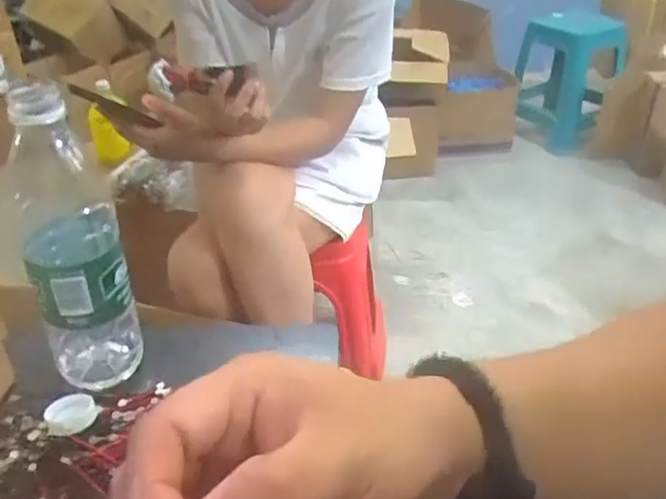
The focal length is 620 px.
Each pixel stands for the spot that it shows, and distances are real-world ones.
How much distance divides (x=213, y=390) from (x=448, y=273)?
1.52 metres

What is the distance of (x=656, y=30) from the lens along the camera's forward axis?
8.056 ft

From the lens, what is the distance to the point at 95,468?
40.4 cm

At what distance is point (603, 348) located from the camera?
0.954 ft

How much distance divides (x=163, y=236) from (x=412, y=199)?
804 millimetres

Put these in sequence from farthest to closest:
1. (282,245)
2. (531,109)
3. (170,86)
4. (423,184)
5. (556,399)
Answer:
(531,109) → (423,184) → (282,245) → (170,86) → (556,399)

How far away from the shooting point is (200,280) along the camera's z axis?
3.156 feet

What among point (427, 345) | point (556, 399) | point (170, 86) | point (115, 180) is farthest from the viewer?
point (427, 345)

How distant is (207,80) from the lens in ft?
2.39

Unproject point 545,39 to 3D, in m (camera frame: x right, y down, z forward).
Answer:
(0.802, -0.791, 2.336)

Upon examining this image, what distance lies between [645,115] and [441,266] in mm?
922

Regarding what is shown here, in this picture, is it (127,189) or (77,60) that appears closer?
(127,189)

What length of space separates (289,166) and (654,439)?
789mm

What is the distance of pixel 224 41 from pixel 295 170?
0.763 ft

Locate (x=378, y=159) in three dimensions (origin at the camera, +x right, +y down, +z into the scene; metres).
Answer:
(0.087, -0.172, 1.195)

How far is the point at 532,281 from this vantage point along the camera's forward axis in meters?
1.66

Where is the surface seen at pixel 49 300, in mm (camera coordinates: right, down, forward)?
(-191, 35, 422)

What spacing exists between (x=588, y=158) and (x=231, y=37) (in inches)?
60.91

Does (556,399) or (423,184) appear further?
(423,184)

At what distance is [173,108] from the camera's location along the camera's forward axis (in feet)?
2.61

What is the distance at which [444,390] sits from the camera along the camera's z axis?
0.26m

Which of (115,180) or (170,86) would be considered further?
(115,180)

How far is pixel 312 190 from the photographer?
101.1 cm
